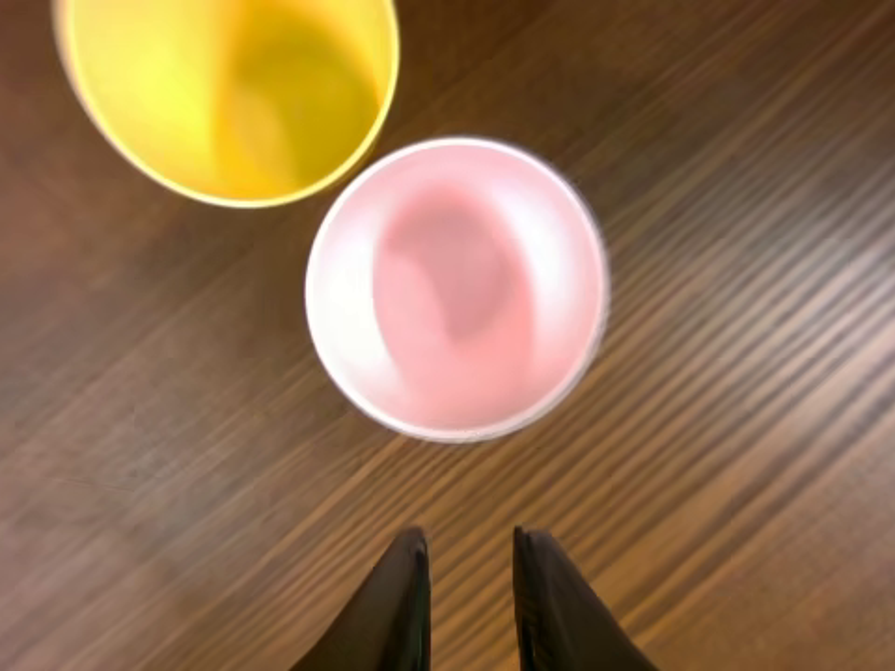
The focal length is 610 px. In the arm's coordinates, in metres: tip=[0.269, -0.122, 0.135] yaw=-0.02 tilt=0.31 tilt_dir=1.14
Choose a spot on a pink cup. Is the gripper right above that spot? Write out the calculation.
Pink cup: pixel (457, 286)
Where the gripper would land: (455, 427)
Offset right in the picture ≈ 0.006 m
Offset up in the picture ≈ 0.032 m
Picture right, in the arm's axes = (cos(yaw), sin(yaw)) = (cos(-0.02), sin(-0.02)) = (1.000, -0.020)
Picture up, in the arm's axes = (-sin(yaw), cos(yaw)) = (0.020, 1.000)
Move = offset right × picture right + offset up × picture up = 0.006 × (1.000, -0.020) + 0.032 × (0.020, 1.000) = (0.007, 0.032) m
Goal = tip + move = (0.269, -0.122) + (0.007, 0.032) = (0.276, -0.090) m
Distance to move = √(0.007² + 0.032²) = 0.033 m
Lined up (within 0.02 m)? 0.033 ≥ 0.02, so no
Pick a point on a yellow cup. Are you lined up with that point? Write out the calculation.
Yellow cup: pixel (234, 94)
Where the gripper would land: (455, 427)
Offset right in the picture ≈ -0.074 m
Offset up in the picture ≈ 0.102 m
Picture right, in the arm's axes = (cos(yaw), sin(yaw)) = (cos(-0.02), sin(-0.02)) = (1.000, -0.020)
Picture up, in the arm's axes = (-sin(yaw), cos(yaw)) = (0.020, 1.000)
Move = offset right × picture right + offset up × picture up = -0.074 × (1.000, -0.020) + 0.102 × (0.020, 1.000) = (-0.072, 0.103) m
Goal = tip + move = (0.269, -0.122) + (-0.072, 0.103) = (0.197, -0.019) m
Distance to move = √((-0.072)² + 0.103²) = 0.126 m
Lined up (within 0.02 m)? 0.126 ≥ 0.02, so no
